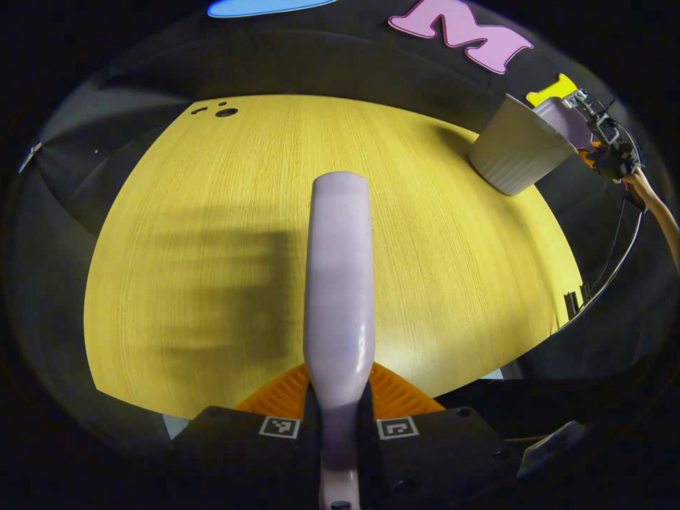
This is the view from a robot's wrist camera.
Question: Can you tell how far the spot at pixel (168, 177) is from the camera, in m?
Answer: Approximately 0.253 metres.

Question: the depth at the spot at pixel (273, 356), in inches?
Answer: Its depth is about 7.4 inches.

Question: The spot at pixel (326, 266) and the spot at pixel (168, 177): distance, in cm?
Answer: About 32.3 centimetres, straight-line.

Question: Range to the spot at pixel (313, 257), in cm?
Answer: 11.6 centimetres, roughly.

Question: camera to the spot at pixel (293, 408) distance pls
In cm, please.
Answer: Depth: 8.0 centimetres.

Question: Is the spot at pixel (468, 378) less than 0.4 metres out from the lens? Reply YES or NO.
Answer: YES

